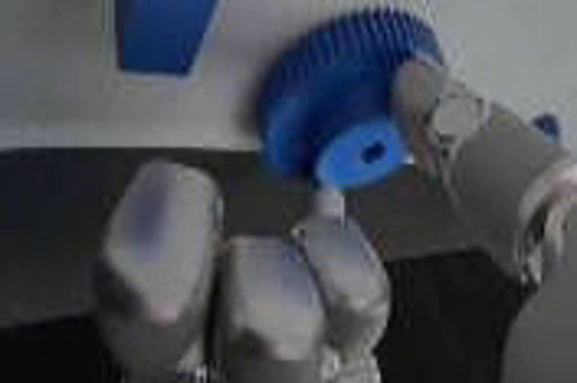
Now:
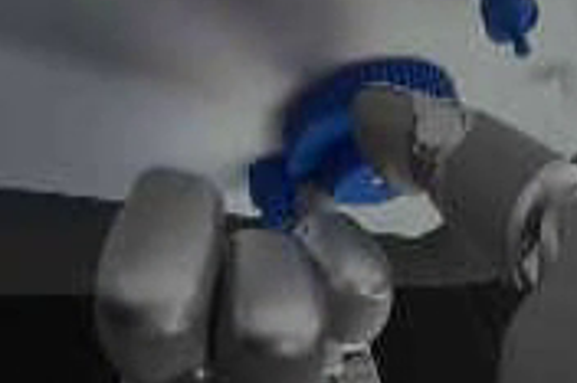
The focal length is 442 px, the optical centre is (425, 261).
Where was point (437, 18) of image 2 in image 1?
out of view
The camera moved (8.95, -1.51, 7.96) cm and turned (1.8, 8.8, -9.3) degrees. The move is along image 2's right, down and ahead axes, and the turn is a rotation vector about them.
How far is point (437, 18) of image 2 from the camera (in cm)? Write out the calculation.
Match in image 1: out of view, so can't triangulate
Depth by eye ≈ 11.4 cm
